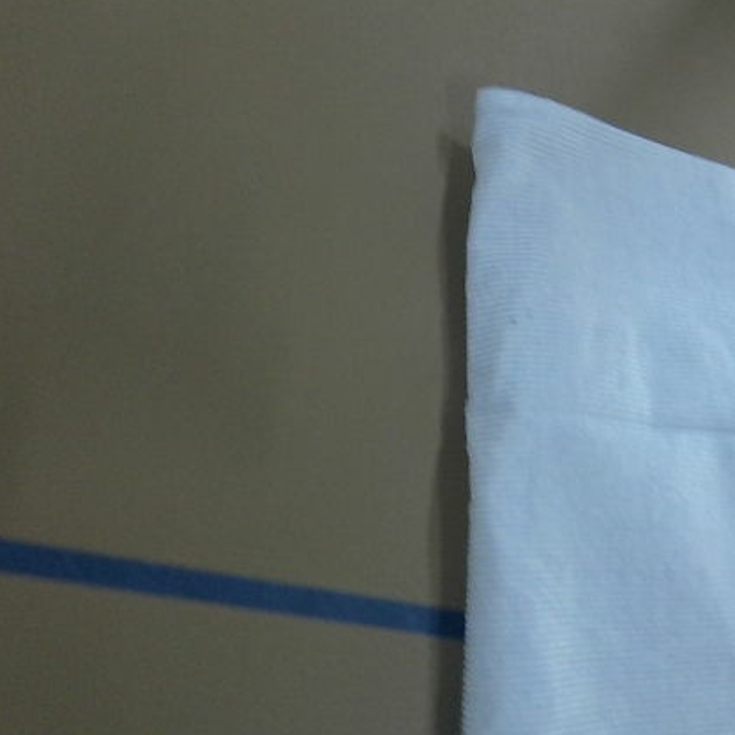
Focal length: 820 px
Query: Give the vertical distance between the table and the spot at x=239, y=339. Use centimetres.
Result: ~0.0 cm.
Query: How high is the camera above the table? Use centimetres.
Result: ~27.9 cm.
